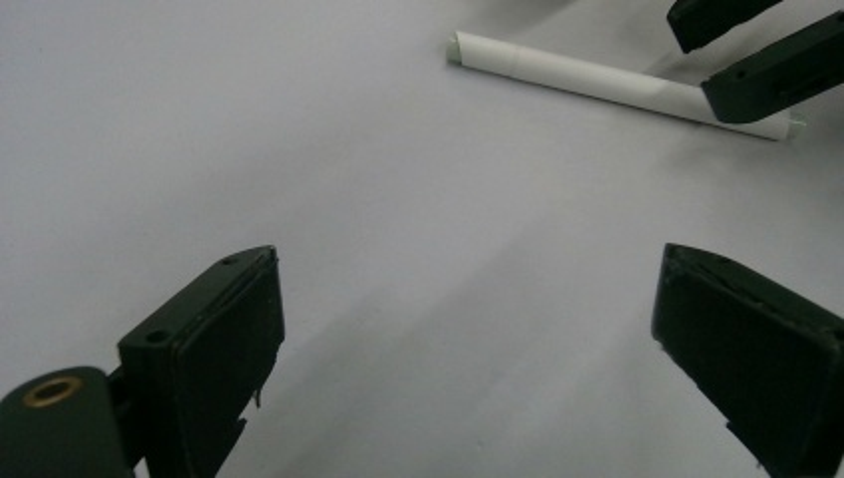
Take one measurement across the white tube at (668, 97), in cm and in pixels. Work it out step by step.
Physical size ≈ 14.8 cm
Edges: (451, 46), (800, 129)
Apparent size = √((800 - 451)² + (129 - 46)²) = 359 px
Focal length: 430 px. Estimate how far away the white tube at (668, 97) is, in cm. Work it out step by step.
Distance from the camera = focal length × physical size / apparent size = 430 × 14.8 / 359 = 17.7 cm
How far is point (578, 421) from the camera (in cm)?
12.1
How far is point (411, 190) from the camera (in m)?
0.154
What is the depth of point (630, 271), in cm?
14.4
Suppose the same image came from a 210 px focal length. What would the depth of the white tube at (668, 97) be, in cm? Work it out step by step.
Distance from the camera = focal length × physical size / apparent size = 210 × 14.8 / 359 = 8.7 cm
